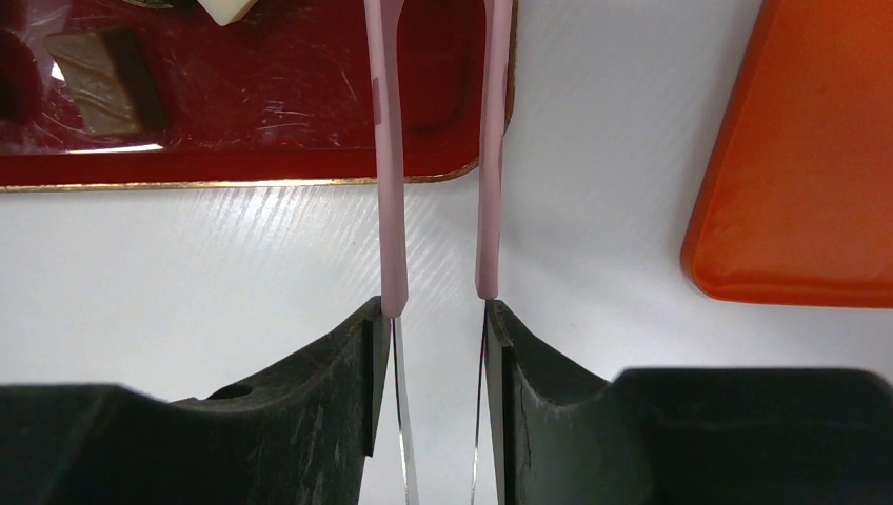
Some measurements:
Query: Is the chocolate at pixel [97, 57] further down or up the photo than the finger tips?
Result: up
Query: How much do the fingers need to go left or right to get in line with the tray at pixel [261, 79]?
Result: left: 6.5 centimetres
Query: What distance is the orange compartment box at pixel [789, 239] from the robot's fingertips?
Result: 18.1 centimetres
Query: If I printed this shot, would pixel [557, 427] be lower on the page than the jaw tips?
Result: yes
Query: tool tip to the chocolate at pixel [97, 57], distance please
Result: 13.7 centimetres
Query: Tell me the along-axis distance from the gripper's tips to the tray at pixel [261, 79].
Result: 7.2 centimetres
